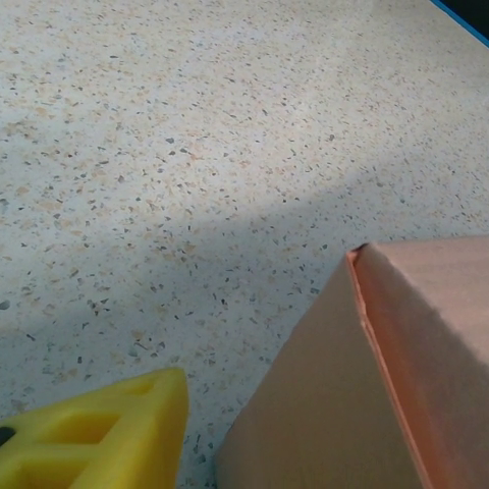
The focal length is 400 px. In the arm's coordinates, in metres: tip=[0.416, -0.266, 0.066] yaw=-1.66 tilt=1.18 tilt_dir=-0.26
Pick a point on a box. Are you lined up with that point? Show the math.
Box: at (433, 369)
Where the gripper would land if it went straight down: (270, 389)
Gap right in the picture: about 0.006 m
Gap up in the picture: about -0.012 m, ignoring height (the point only appears above the landing spot because of the viewpoint)
Picture right, in the arm's axes = (cos(yaw), sin(yaw)) = (cos(-1.66), sin(-1.66)) = (-0.089, -0.996)
Picture up, in the arm's axes = (-sin(yaw), cos(yaw)) = (0.996, -0.089)
Move = gap right * picture right + gap up * picture up = 0.006 * (-0.089, -0.996) + (-0.012) * (0.996, -0.089) = (-0.012, -0.005) m
New position = tip + move = (0.416, -0.266) + (-0.012, -0.005) = (0.404, -0.271) m
Length of the move = sqrt((-0.012)^2 + (-0.005)^2) = 0.013 m
Lined up (within 0.02 m)? 0.013 < 0.02, so yes
